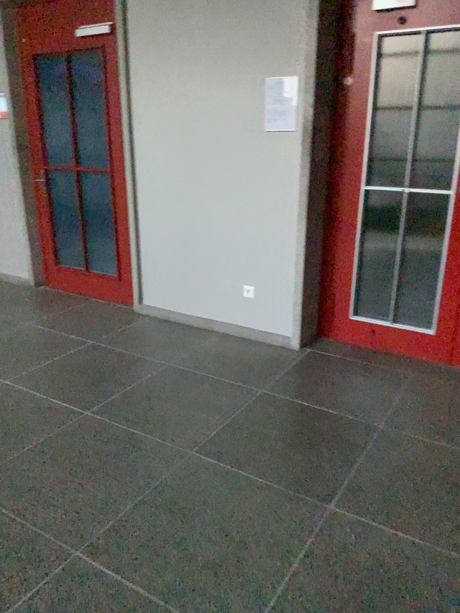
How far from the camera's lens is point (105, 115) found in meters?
3.88

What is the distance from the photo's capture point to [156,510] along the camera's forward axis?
1976 millimetres

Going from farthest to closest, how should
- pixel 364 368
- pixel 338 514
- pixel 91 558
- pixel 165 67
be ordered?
pixel 165 67, pixel 364 368, pixel 338 514, pixel 91 558

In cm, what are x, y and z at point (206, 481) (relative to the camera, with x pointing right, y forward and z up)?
(-10, 214, -77)

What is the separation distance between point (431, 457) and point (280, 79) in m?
2.25

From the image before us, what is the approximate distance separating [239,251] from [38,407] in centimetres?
164

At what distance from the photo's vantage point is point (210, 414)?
2.65 meters

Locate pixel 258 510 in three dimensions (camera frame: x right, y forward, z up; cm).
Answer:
(12, 198, -82)

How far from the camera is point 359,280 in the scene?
341 centimetres

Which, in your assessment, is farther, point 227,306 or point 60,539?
point 227,306

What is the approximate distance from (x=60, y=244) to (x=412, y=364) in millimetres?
3146

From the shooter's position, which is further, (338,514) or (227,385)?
(227,385)

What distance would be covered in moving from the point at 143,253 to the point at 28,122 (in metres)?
1.62

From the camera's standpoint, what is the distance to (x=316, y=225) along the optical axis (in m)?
3.42

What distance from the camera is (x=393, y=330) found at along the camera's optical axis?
336cm

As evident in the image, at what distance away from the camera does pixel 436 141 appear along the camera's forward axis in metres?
2.97

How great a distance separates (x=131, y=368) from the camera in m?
3.15

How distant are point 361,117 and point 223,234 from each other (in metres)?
1.17

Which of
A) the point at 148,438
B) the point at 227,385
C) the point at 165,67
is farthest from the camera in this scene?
the point at 165,67

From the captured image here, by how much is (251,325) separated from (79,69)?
238 centimetres

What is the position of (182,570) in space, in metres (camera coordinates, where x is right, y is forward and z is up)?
(-0.16, 1.70, -0.90)

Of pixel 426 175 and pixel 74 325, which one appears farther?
pixel 74 325

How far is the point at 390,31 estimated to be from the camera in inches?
114
